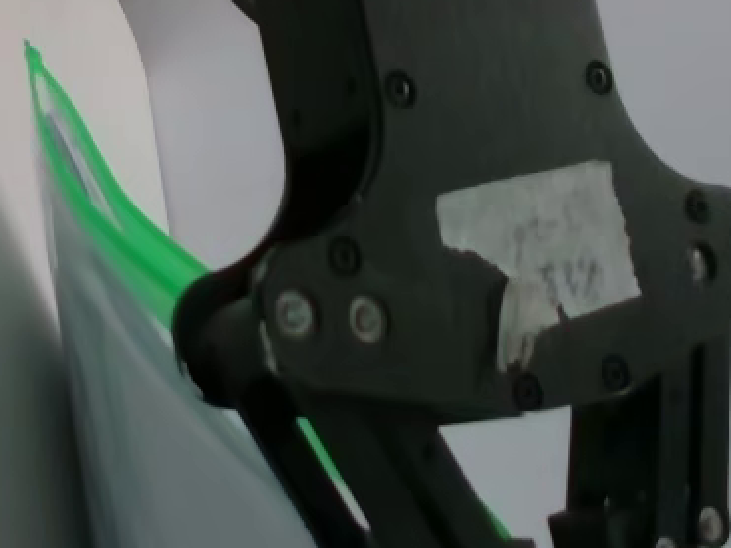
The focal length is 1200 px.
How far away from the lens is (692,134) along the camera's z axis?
0.606 m

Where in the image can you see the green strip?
(96,217)

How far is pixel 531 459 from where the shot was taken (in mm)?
529

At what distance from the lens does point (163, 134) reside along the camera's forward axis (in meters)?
0.717

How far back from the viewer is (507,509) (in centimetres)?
52.0

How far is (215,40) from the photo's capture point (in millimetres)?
746

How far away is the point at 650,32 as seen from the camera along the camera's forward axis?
2.120ft

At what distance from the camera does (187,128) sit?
71.3 cm

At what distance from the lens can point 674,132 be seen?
60.9 centimetres
